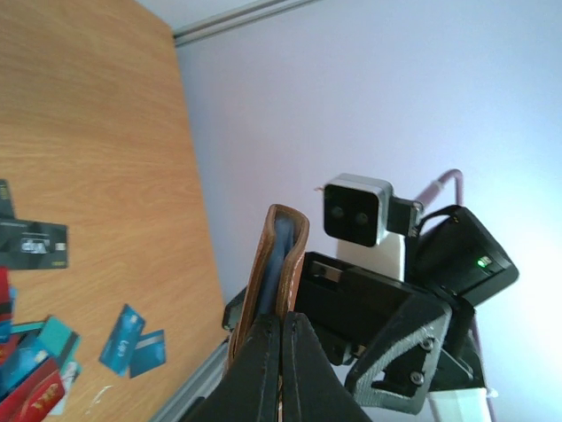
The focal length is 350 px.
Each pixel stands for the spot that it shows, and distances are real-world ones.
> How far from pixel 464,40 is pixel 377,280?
0.633 m.
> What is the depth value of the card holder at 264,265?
0.097 m.
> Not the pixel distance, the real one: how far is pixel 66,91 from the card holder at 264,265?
0.493 m.
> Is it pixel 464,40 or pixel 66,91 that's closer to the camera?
Pixel 66,91.
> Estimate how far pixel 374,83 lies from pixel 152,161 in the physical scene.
0.462 m.
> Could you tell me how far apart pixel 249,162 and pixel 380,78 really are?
0.327 m.
